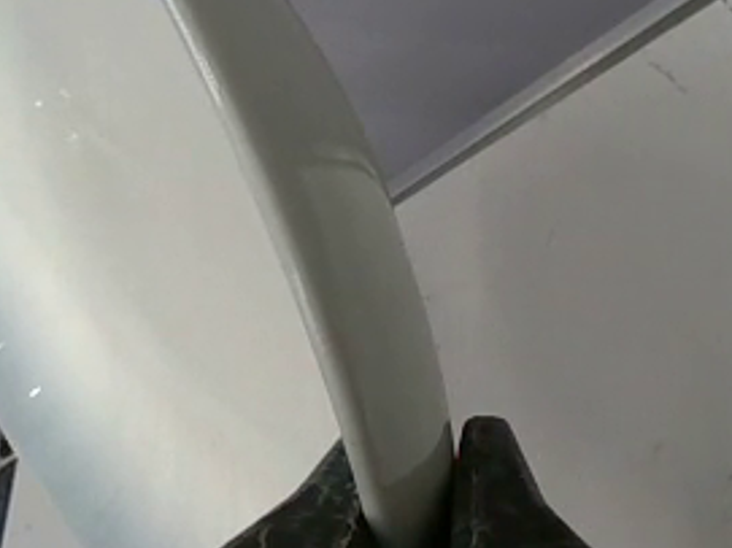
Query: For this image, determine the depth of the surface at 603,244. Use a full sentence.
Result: The depth of the surface at 603,244 is 35.1 centimeters.
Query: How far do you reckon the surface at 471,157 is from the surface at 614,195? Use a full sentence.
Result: The Euclidean distance from the surface at 471,157 to the surface at 614,195 measures 8.6 centimeters.
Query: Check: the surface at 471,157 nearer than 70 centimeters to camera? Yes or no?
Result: Yes
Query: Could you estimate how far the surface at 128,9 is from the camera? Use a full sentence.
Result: The distance between the lens and the surface at 128,9 is 19.7 centimeters.
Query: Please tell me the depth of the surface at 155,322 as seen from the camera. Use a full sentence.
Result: The surface at 155,322 lies at roughly 23.3 centimeters from the camera.
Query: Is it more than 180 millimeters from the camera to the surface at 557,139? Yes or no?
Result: Yes
